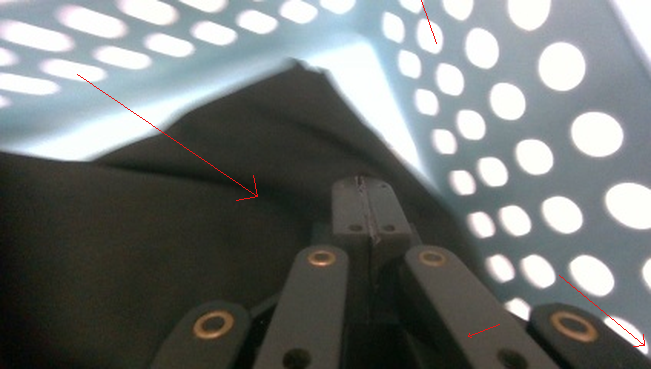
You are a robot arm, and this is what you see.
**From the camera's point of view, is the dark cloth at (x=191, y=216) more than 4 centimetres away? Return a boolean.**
true

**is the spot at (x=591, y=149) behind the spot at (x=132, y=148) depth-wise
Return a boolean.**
false

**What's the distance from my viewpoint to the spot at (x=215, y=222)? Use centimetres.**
10.6 centimetres

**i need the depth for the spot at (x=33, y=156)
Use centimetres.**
9.7 centimetres

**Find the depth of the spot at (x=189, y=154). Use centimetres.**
10.6 centimetres

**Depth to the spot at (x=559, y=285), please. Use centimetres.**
8.7 centimetres

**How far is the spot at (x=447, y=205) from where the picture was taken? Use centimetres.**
10.6 centimetres

